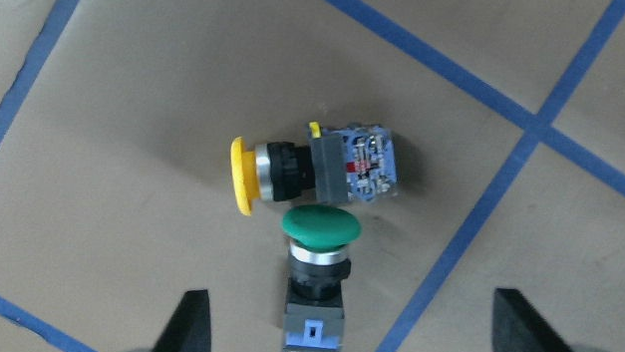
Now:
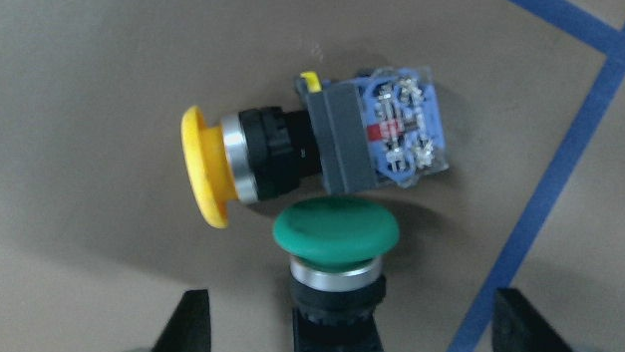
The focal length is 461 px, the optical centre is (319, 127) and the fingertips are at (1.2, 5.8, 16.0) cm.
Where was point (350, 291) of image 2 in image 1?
[325, 265]
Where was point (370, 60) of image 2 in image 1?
[357, 116]
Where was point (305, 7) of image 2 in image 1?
[317, 78]
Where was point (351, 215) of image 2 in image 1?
[331, 218]
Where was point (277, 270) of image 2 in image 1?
[281, 250]
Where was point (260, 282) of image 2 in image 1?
[269, 257]
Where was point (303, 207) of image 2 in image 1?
[301, 209]
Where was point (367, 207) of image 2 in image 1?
[342, 214]
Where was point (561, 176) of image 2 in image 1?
[486, 211]
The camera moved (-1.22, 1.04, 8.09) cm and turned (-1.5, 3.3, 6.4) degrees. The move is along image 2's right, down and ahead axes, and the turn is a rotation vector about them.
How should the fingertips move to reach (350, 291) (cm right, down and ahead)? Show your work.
In image 1: (325, 265)
Lens distortion: small
Corrected for the turn = (325, 265) rotated by (1.5, -3.3, -6.4) degrees = (313, 252)
Shift in y = 252 - 291 = -39 px
Pixels from centre = 252 - 127 = 125 px
Depth = (focal length × move down - pixels from centre × move ahead) / shift = (461 × 1.04 - 125 × 8.09) / (-39) = (479.44 - 1011.25) / (-39) = -531.81 / (-39) = 13.6 cm
Right of the camera = (x - centre x) × depth / focal length = (350 - 319) × 13.6 / 461 = 0.9 cm
Down from the camera = (y - centre y) × depth / focal length = (291 - 127) × 13.6 / 461 = 4.8 cm
From the fingertips = (right, down, depth) - fingertips = (0.9, 4.8, 13.6) - (1.2, 5.8, 16.0) = (-0.3, -1.0, -2.4) cm
Would the fingertips close on that exact spot? maybe
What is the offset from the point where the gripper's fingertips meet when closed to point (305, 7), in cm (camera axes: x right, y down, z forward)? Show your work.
In image 1: (317, 78)
Lens distortion: small
Corrected for the turn = (317, 78) rotated by (1.5, -3.3, -6.4) degrees = (284, 68)
Shift in y = 68 - 7 = 61 px
Pixels from centre = 68 - 127 = -59 px
Depth = (focal length × move down - pixels from centre × move ahead) / shift = (461 × 1.04 - (-59) × 8.09) / 61 = (479.44 - (-477.31)) / 61 = 956.75 / 61 = 15.7 cm
Right of the camera = (x - centre x) × depth / focal length = (305 - 319) × 15.7 / 461 = -0.5 cm
Down from the camera = (y - centre y) × depth / focal length = (7 - 127) × 15.7 / 461 = -4.1 cm
From the fingertips = (right, down, depth) - fingertips = (-0.5, -4.1, 15.7) - (1.2, 5.8, 16.0) = (-1.7, -9.9, -0.3) cm
Would the fingertips close on that exact spot? no
